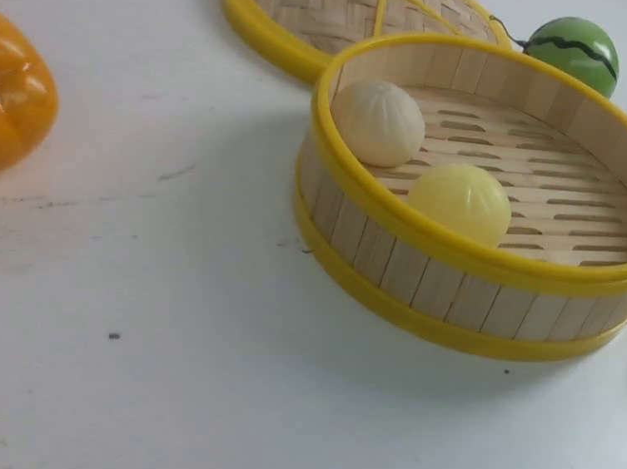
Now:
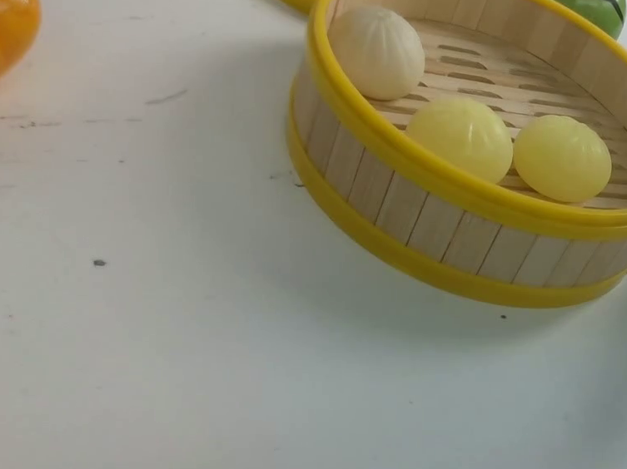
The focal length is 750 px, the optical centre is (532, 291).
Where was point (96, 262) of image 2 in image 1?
[110, 335]
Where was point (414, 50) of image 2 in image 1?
[414, 119]
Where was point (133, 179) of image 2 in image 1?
[147, 253]
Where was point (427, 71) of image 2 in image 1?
[428, 136]
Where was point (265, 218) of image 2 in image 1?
[273, 285]
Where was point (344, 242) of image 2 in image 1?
[350, 305]
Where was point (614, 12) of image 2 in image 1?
[607, 71]
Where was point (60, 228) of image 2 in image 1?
[77, 304]
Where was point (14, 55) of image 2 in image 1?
[33, 141]
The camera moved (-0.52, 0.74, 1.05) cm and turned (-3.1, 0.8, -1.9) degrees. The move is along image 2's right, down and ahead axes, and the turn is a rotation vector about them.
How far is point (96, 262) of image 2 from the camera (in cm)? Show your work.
Match in image 1: (110, 335)
Lens distortion: small
With the camera's turn undone = (110, 335) rotated by (3.1, -0.8, 1.9) degrees = (96, 280)
Disparity in y = 280 − 262 = 18 px
Pixels from centre = 280 − 291 = -11 px
Depth = (focal length × move down − pixels from centre × move ahead) / disparity = (750 × 0.74 − (-11) × 1.05) / 18 = (555 − (-11.55)) / 18 = 566.55 / 18 = 31.5 cm
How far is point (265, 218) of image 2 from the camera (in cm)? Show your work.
Match in image 1: (273, 285)
Lens distortion: small
With the camera's turn undone = (273, 285) rotated by (3.1, -0.8, 1.9) degrees = (262, 235)
Disparity in y = 235 − 218 = 17 px
Pixels from centre = 235 − 291 = -56 px
Depth = (focal length × move down − pixels from centre × move ahead) / disparity = (750 × 0.74 − (-56) × 1.05) / 17 = (555 − (-58.8)) / 17 = 613.8 / 17 = 36.1 cm
